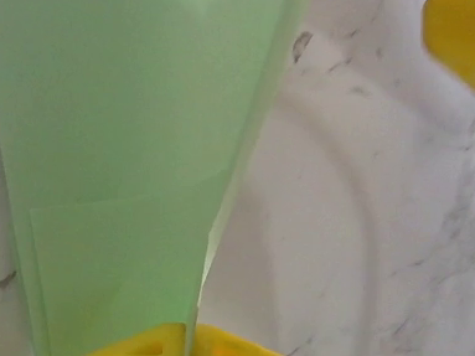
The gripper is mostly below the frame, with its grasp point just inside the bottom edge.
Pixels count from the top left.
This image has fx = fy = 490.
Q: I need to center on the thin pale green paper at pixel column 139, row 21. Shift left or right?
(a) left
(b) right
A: a
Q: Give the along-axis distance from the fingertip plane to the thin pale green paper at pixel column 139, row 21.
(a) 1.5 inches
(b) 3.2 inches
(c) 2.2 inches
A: c
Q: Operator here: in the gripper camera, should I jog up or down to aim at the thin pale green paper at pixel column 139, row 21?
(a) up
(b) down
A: a
